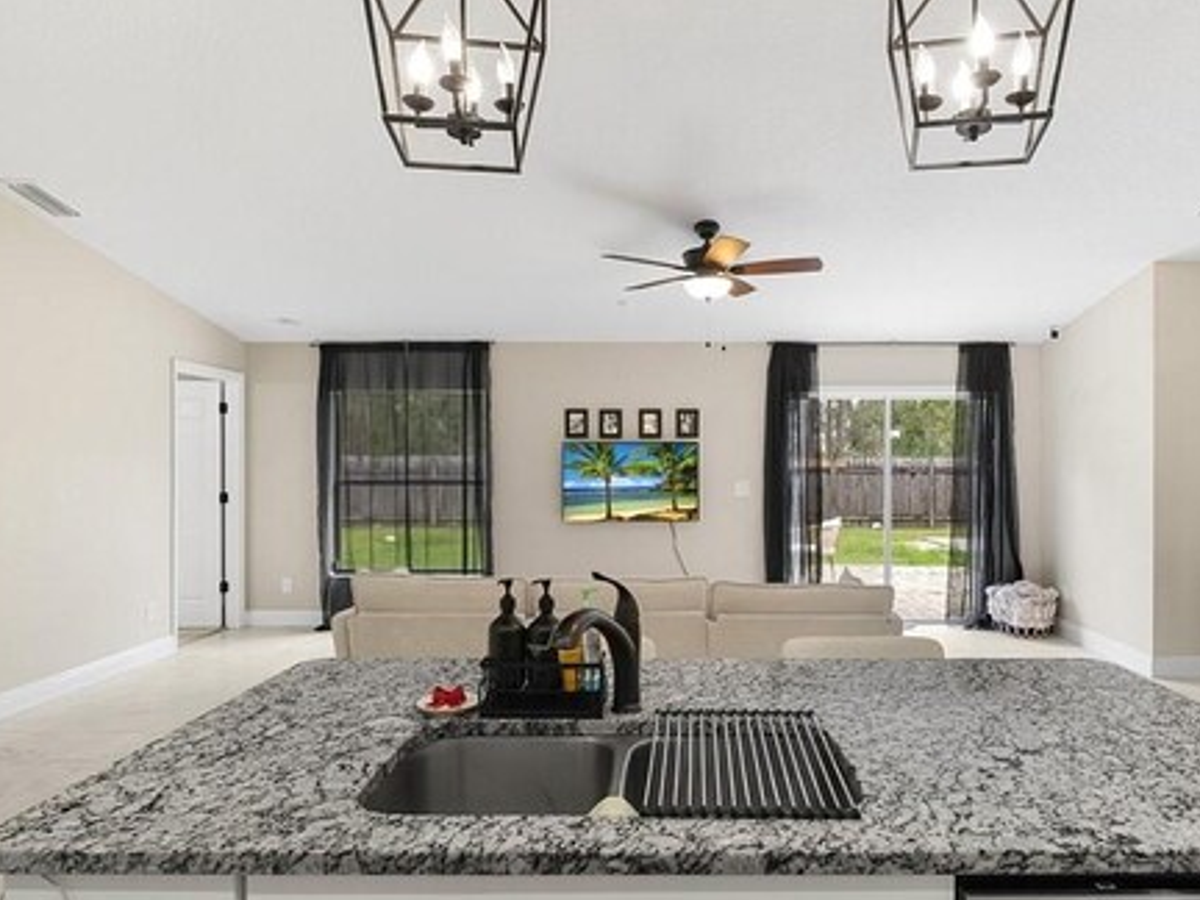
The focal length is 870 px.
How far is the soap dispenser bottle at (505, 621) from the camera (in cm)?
165.0
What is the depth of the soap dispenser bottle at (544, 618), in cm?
165.7
